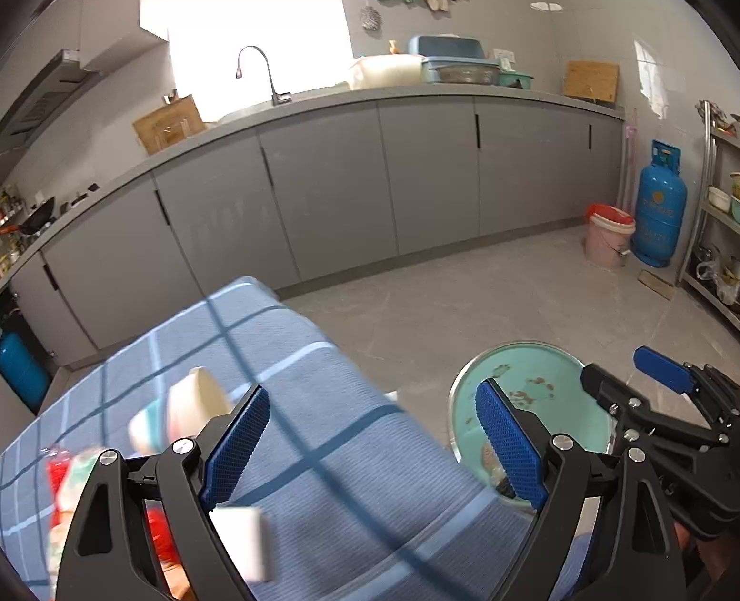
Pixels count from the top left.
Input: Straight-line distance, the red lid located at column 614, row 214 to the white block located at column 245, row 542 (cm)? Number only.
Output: 164.1
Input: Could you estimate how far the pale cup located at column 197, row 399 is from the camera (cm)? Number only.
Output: 18.0
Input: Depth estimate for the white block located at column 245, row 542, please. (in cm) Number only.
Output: 12.1
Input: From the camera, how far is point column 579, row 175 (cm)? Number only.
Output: 122.6
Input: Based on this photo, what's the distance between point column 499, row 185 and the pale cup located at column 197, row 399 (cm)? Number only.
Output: 135.2
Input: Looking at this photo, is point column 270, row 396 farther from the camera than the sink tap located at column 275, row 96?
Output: no
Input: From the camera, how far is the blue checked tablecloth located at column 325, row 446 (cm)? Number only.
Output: 20.1
